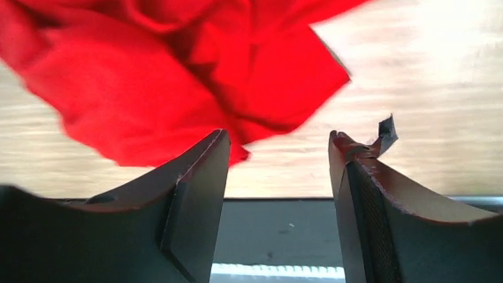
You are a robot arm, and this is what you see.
What's the distance between the gripper's fingertips and the red cloth at 162,47?
Answer:
around 0.168 metres
